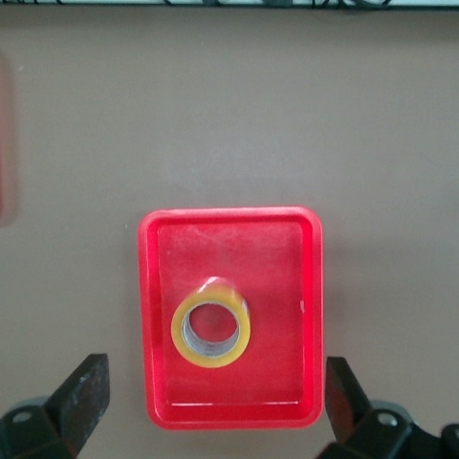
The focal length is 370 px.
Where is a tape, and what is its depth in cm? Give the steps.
Position in the image: (207, 354)
Endpoints: (171, 326), (250, 326)
Size in the image = 250 - 171 = 79 px
Real size ~ 11.1 cm
Depth = focal length * real size / size in the image = 370 * 11.1 / 79 = 52.0 cm
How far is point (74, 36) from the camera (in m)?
0.54
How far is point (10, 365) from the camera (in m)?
0.58
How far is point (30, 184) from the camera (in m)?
0.56
